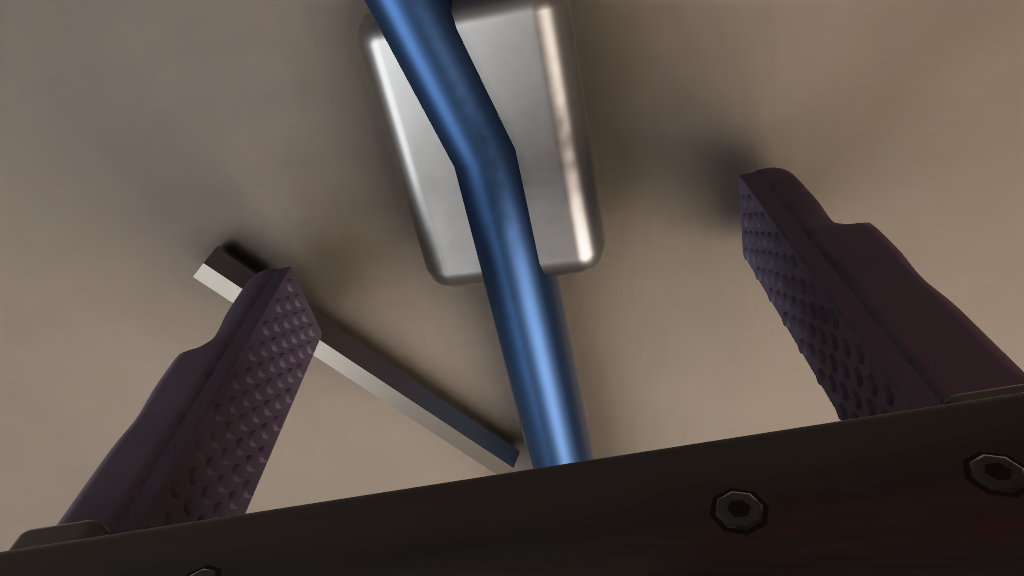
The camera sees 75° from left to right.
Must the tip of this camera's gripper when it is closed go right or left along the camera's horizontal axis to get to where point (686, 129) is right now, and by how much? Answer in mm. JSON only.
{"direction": "right", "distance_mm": 37}

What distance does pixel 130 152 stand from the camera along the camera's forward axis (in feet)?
0.490

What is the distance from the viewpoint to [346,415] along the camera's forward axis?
0.620 ft

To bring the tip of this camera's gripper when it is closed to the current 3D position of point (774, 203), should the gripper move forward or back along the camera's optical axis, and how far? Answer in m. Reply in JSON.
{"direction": "back", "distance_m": 0.026}

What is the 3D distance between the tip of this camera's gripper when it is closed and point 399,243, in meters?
0.029

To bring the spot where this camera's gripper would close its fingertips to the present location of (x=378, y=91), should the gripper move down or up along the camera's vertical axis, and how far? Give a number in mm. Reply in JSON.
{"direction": "up", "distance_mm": 30}

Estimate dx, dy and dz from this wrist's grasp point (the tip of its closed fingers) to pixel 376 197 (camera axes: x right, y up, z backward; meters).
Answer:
(-0.032, 0.014, -0.001)

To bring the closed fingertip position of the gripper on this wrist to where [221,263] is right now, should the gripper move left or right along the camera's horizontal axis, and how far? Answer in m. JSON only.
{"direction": "left", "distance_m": 0.068}

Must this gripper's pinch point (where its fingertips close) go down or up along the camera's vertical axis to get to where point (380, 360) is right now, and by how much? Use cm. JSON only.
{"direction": "down", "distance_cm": 2.5}

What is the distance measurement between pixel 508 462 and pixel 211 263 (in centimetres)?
9.2

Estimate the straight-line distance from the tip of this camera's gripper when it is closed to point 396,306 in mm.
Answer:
36

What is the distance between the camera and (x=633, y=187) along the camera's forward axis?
5.93 inches

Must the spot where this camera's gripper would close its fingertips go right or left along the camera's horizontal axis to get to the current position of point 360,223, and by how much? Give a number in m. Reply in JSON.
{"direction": "left", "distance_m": 0.036}

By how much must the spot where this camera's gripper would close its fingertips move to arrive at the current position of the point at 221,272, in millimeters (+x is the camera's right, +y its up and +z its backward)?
(-68, -3, -3)

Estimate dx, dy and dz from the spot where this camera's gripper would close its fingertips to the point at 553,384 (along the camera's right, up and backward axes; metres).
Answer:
(0.009, -0.029, 0.000)

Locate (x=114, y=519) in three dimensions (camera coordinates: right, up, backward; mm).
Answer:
(-55, -32, -93)

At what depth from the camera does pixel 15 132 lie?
0.148 metres

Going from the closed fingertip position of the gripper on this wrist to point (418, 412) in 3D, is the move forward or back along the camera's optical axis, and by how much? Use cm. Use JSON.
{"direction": "forward", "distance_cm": 2.4}
